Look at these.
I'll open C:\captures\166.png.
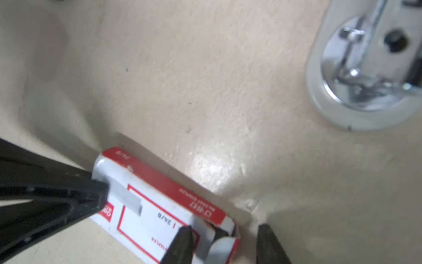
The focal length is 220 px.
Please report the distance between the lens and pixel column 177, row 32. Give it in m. 0.102
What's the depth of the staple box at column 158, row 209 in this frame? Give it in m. 0.109
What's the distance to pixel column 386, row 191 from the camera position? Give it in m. 0.077
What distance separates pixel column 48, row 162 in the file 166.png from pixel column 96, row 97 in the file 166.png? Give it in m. 0.040
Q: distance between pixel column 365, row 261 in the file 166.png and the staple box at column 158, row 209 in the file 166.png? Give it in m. 0.087
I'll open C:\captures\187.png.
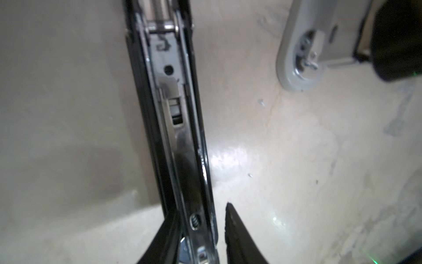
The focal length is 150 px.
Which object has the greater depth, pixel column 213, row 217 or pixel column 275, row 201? pixel column 275, row 201
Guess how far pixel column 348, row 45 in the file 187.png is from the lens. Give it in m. 0.070
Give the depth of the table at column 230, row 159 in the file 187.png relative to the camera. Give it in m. 0.108
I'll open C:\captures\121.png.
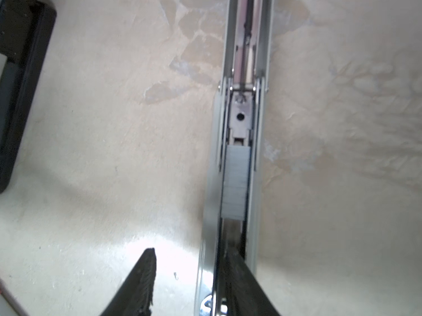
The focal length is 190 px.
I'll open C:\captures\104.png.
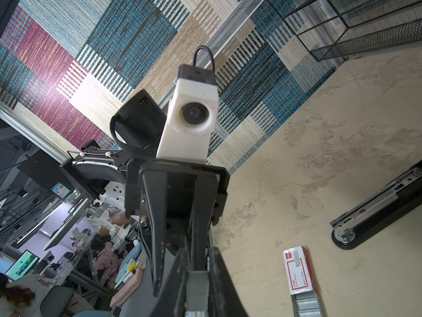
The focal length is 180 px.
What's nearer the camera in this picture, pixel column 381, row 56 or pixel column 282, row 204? pixel column 282, row 204
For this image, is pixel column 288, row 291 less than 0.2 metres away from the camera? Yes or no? no
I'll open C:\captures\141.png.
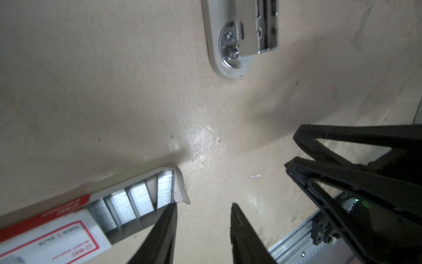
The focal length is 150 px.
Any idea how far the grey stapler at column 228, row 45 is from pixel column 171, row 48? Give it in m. 0.038
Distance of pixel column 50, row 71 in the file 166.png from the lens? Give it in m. 0.144
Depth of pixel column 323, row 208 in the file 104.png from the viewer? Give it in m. 0.369
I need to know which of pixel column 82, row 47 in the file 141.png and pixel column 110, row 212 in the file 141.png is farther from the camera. pixel column 110, row 212 in the file 141.png
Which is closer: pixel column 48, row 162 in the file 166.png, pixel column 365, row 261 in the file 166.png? pixel column 365, row 261 in the file 166.png
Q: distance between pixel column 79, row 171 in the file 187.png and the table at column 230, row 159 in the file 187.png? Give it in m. 0.093
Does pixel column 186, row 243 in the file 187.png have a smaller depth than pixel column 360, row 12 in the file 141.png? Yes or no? yes
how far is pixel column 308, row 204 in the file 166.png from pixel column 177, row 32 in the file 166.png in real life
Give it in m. 0.090
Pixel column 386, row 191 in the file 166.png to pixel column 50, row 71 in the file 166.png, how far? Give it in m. 0.184
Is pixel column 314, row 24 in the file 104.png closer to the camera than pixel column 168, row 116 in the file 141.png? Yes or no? no
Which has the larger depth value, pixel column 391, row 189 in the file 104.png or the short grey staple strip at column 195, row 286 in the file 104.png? pixel column 391, row 189 in the file 104.png
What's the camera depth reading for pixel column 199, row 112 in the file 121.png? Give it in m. 0.127
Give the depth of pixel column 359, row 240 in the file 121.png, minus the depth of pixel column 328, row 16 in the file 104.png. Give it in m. -0.491
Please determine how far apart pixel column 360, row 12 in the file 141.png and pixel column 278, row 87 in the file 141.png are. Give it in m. 0.129
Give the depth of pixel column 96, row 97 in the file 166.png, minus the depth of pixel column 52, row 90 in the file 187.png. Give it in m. 0.060
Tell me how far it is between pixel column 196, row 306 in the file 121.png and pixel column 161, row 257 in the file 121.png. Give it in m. 0.035
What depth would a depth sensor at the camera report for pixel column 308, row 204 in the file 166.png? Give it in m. 0.090
